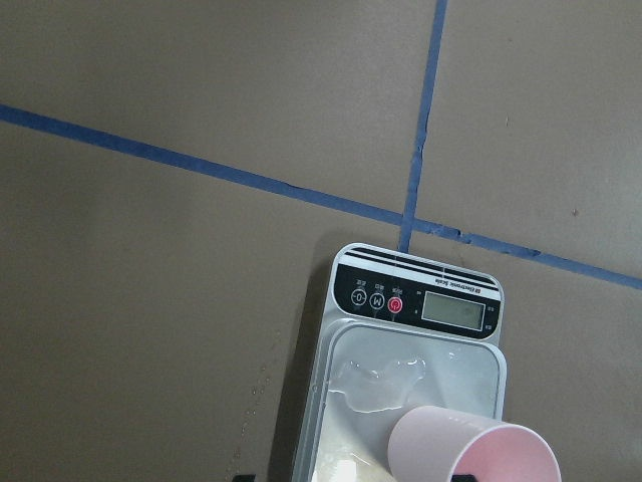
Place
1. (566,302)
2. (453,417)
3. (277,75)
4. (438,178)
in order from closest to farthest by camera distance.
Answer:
(453,417)
(277,75)
(438,178)
(566,302)

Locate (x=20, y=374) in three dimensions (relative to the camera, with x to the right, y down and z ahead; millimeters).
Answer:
(-186, 81, 287)

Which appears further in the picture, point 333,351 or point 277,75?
point 277,75

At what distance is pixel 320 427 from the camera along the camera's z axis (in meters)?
0.307

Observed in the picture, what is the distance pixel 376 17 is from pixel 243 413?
323mm

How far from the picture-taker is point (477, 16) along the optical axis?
0.411 meters

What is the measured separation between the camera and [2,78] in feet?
0.965

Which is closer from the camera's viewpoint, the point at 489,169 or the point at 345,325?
the point at 345,325

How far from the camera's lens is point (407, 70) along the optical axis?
38.5 centimetres

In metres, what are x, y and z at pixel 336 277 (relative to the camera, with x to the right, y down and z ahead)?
(0.011, 0.024, 0.334)

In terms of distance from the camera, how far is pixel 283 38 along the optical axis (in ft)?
1.161

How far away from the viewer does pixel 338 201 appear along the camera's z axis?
1.177 feet

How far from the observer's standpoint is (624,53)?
1.523ft

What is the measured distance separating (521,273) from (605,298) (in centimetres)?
9.9

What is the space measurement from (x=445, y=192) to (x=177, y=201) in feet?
0.705

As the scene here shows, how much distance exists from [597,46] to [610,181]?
0.133m

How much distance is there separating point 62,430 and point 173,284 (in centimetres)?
11.1

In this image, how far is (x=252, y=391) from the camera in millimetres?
329

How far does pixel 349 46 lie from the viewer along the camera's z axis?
1.216 ft

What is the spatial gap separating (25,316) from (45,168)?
9.5cm

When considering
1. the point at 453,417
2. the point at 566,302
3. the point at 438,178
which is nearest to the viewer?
the point at 453,417

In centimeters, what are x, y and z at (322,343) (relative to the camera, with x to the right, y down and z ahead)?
(0.1, 6.9, 32.2)

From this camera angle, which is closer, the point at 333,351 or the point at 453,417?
the point at 453,417
